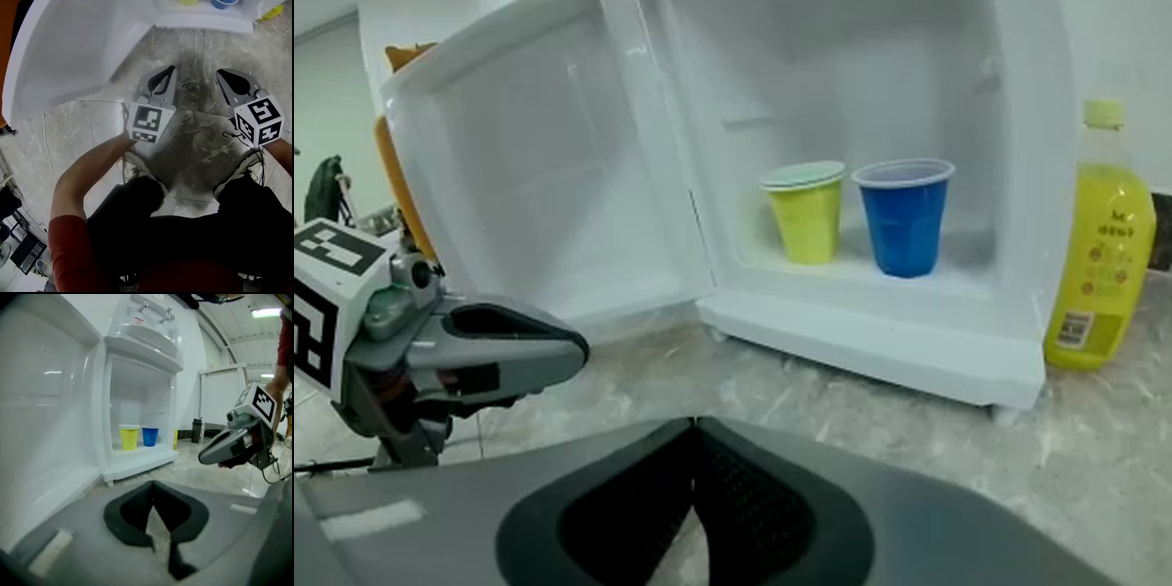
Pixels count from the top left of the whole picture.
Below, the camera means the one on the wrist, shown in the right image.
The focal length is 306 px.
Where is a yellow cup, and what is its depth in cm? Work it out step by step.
Position in the image: (807, 210)
Edges: (772, 213), (839, 213)
Apparent span = 839 - 772 = 67 px
Actual span ~ 5.8 cm
Depth = focal length * actual span / apparent span = 306 * 5.8 / 67 = 26.5 cm
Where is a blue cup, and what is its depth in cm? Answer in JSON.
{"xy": [902, 218], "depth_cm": 18.9}
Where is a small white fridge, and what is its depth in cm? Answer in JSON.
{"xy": [865, 336], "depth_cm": 21.5}
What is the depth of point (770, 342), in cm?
27.1
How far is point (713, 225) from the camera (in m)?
0.304
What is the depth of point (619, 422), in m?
0.261
